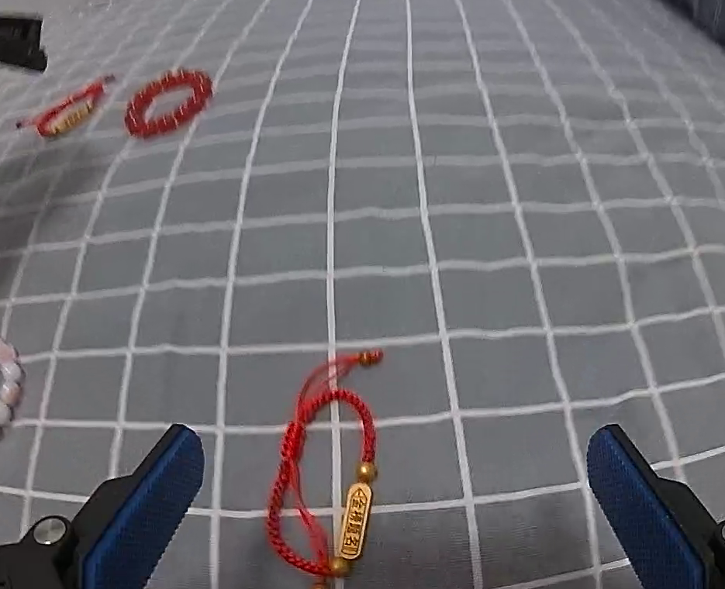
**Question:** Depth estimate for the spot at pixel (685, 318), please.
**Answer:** Looks like 0.198 metres.

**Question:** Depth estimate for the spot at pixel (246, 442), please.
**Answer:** Looks like 0.184 metres.

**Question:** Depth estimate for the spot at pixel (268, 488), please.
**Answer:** Looks like 0.173 metres.

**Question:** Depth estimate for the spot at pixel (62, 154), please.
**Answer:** Looks like 0.299 metres.

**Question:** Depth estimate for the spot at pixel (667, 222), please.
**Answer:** Looks like 0.228 metres.

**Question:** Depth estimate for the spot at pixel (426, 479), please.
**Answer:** Looks like 0.171 metres.

